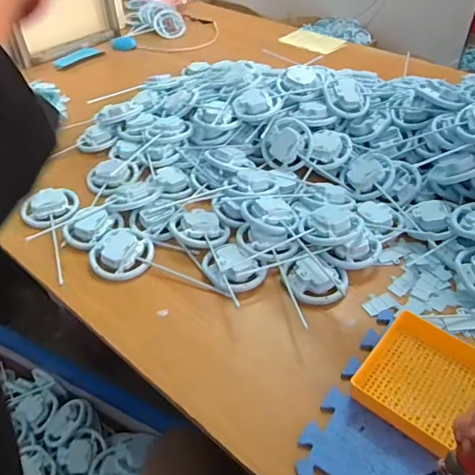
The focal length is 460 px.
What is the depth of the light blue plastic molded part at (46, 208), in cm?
85.1
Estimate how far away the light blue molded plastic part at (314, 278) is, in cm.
71.5
